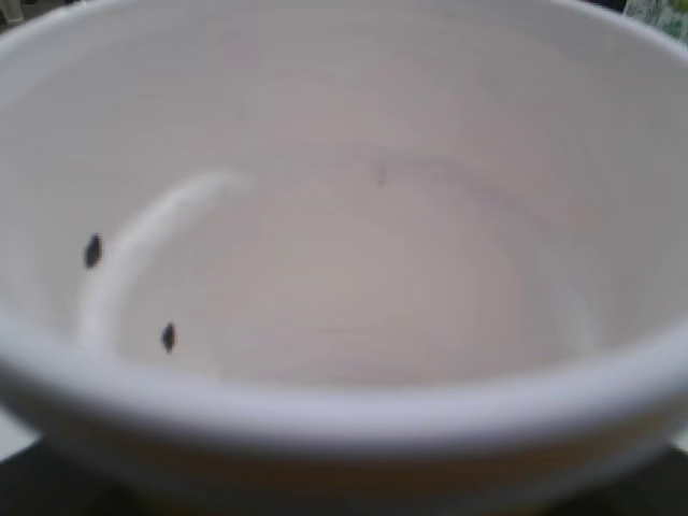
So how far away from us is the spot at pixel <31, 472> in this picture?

0.061 metres.

